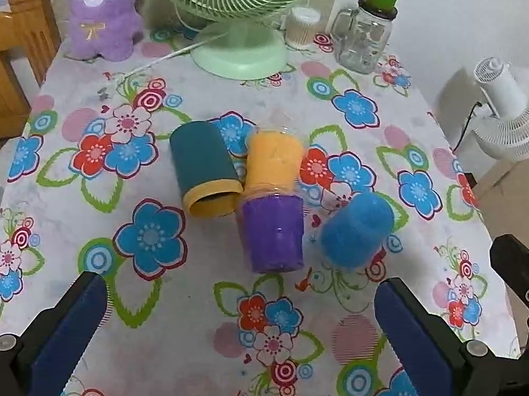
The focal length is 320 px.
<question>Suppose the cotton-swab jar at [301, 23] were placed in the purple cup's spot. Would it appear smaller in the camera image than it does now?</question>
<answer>no</answer>
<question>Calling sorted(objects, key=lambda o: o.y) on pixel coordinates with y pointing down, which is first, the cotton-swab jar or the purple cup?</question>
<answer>the cotton-swab jar</answer>
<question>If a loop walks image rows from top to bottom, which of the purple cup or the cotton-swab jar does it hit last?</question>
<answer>the purple cup</answer>
